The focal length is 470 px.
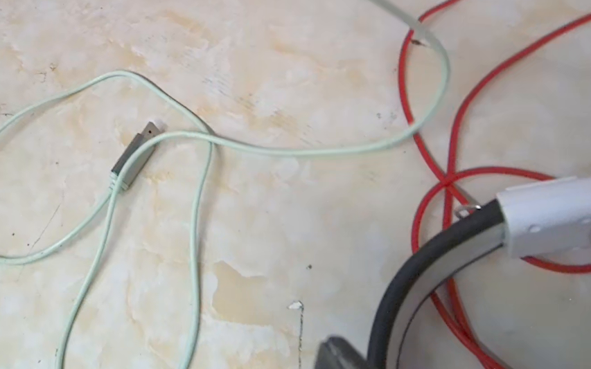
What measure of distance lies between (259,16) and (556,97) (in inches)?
7.43

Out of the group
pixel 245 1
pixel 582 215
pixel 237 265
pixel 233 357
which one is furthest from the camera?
pixel 245 1

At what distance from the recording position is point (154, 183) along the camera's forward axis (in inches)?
12.55

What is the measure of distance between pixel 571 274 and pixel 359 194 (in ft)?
0.304

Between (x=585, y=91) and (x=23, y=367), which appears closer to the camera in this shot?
(x=23, y=367)

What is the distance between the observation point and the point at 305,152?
313mm

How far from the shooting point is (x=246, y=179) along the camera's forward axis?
311 mm

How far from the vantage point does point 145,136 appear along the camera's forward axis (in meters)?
0.323

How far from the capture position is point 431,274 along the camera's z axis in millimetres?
245

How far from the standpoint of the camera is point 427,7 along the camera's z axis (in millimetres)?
353

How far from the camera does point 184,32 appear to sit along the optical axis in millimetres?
376

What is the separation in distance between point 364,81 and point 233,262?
0.465ft

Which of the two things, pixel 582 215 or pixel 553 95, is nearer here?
pixel 582 215

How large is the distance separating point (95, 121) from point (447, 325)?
0.843ft

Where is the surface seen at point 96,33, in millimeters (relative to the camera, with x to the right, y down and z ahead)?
(-180, -129, 391)

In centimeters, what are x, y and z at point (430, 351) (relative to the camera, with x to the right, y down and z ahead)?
(5.5, 6.9, 26.4)

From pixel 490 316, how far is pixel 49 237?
0.258m

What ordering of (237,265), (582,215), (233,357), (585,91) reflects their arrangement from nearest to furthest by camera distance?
(582,215) → (233,357) → (237,265) → (585,91)

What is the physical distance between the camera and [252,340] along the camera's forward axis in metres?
0.272

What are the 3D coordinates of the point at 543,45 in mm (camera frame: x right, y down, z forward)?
(138, -81, 329)

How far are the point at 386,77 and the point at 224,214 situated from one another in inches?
5.28

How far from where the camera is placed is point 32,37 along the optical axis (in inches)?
15.92
